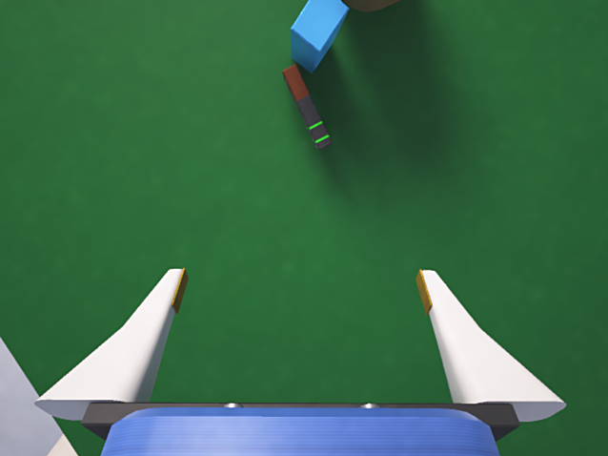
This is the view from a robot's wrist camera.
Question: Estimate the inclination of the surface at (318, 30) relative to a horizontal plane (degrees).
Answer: approx. 0 degrees

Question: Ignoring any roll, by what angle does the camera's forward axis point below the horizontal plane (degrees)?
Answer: approx. 73 degrees

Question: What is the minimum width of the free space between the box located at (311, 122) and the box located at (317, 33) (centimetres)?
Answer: approx. 0.7 cm

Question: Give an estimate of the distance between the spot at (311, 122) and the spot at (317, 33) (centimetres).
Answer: approx. 6.7 cm

